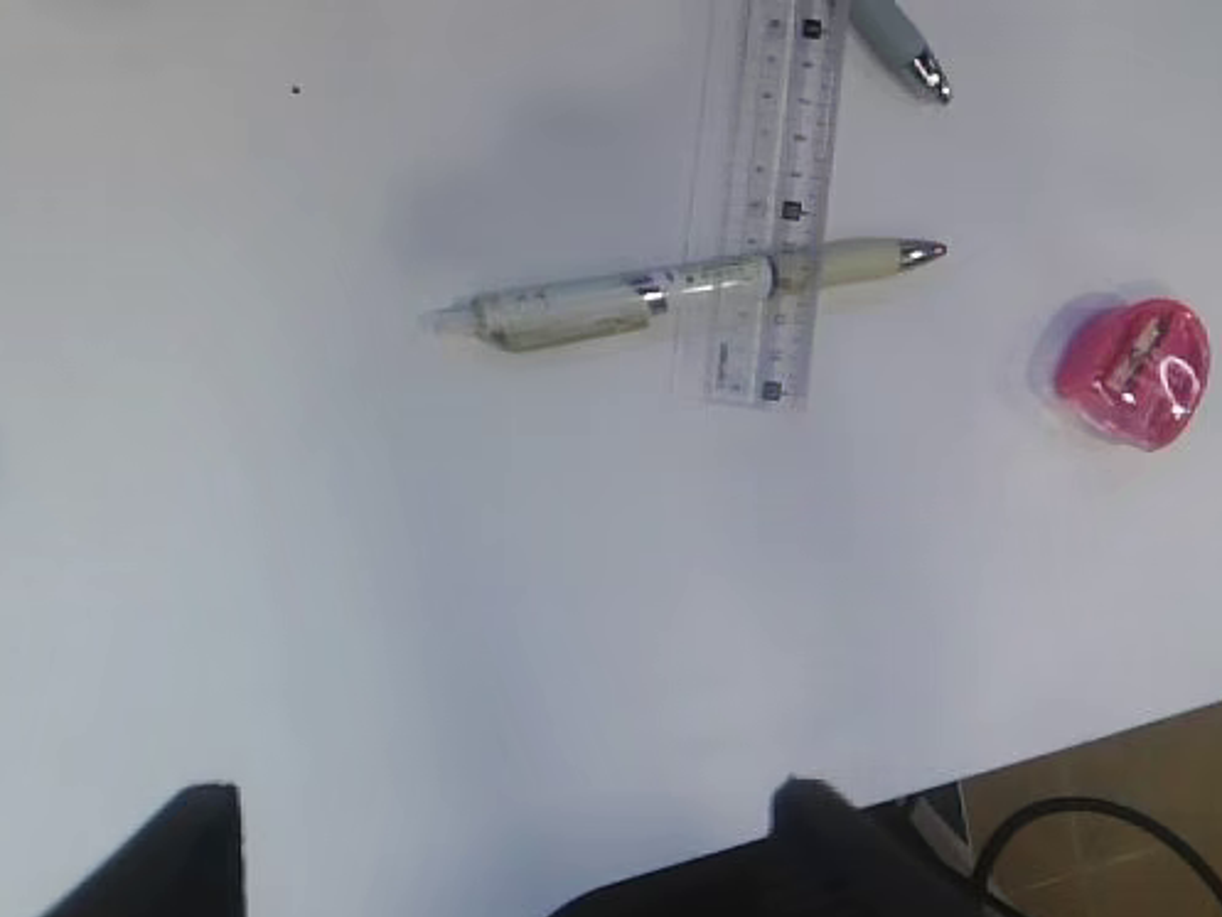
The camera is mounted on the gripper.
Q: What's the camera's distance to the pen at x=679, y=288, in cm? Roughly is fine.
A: 34
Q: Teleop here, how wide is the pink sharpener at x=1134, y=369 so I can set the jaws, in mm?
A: 40
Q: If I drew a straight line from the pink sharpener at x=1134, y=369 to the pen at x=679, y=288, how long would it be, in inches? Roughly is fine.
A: 5
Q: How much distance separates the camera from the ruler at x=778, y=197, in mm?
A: 344
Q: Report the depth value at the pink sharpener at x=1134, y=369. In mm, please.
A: 352
